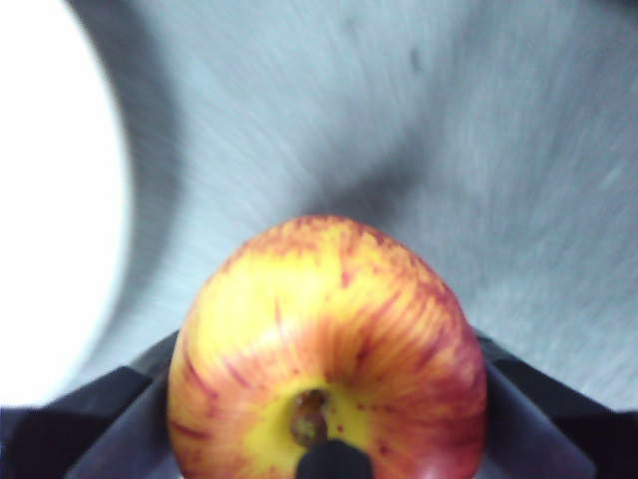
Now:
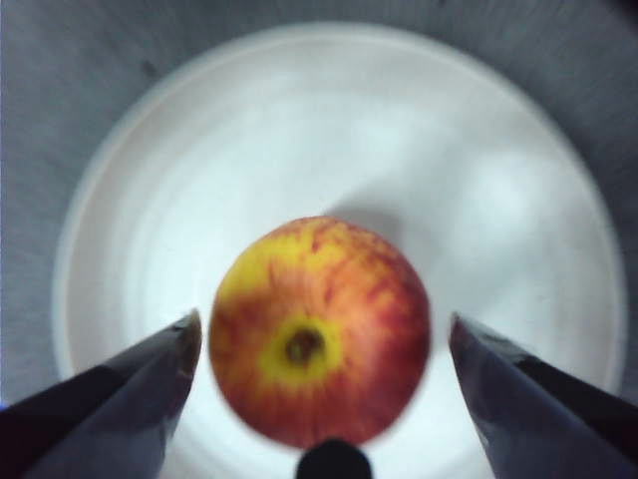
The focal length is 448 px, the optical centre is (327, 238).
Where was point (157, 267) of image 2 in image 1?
out of view
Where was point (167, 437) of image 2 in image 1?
on the gripper
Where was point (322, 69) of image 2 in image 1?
out of view
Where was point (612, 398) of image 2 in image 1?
on the gripper
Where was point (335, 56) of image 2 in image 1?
out of view
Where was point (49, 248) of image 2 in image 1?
out of view
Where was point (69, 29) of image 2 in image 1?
out of view
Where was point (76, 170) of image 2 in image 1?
out of view
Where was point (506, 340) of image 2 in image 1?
on the gripper
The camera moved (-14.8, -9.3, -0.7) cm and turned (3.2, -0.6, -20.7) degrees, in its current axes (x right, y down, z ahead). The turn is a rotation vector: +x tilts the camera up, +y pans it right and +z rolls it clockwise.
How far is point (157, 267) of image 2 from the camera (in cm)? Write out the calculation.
Same point in image 1: out of view, so can't triangulate
Estimated depth: about 18.0 cm
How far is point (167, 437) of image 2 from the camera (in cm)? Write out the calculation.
Same point in image 1: it moves with the camera, so can't triangulate
Estimated depth: about 10.9 cm
